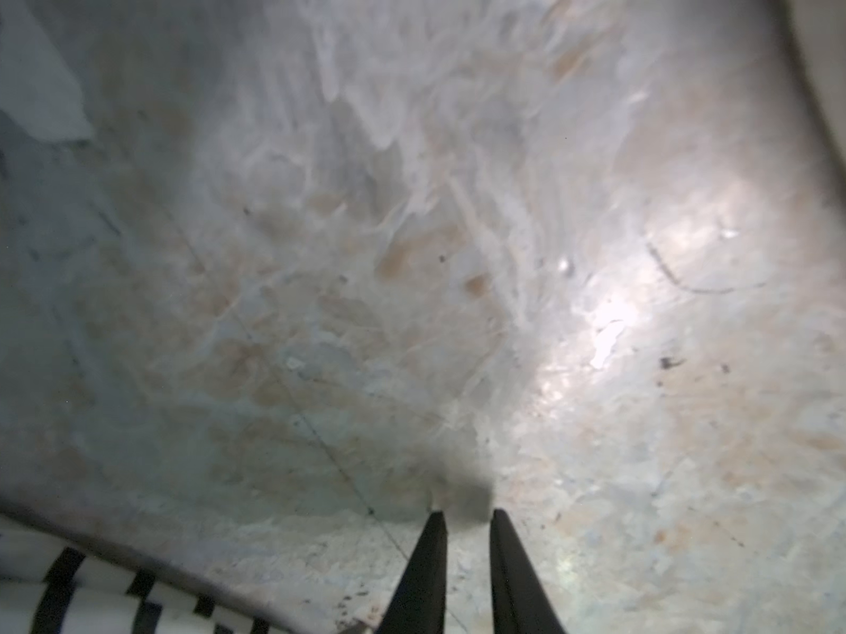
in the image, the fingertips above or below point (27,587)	Above
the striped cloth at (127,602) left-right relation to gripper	Left
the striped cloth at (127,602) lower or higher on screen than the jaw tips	Lower
